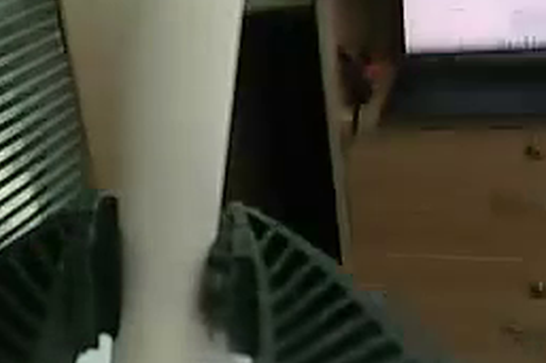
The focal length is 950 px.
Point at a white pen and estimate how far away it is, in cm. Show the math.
Location: (181, 153)
Edge pixels: (118, 203), (220, 210)
Size in the image = √((220 − 118)² + (210 − 203)²) = 102 px
Physical size ≈ 1.4 cm
Distance from the camera = focal length × physical size / size in the image = 950 × 1.4 / 102 = 13.0 cm
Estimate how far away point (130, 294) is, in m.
0.131
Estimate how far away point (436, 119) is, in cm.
123.4
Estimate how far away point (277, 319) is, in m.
0.108
